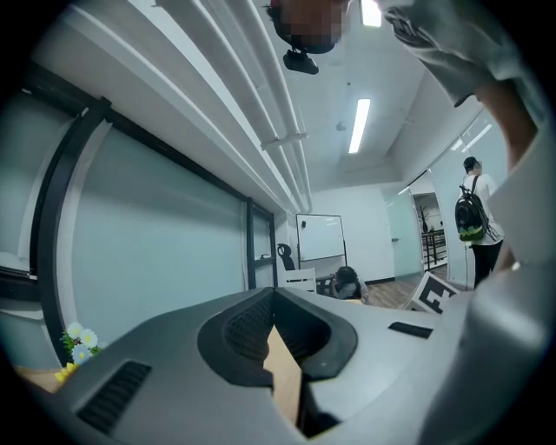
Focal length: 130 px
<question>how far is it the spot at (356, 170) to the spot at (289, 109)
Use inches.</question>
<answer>128.0 inches.</answer>
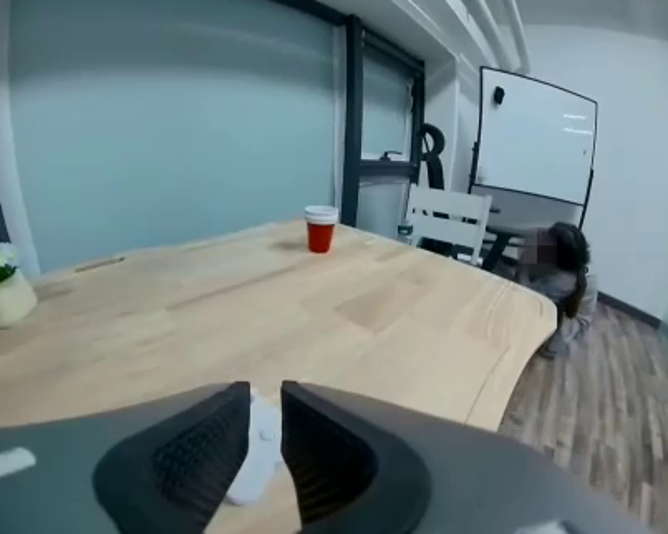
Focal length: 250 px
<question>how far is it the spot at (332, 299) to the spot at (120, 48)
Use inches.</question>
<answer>41.4 inches.</answer>
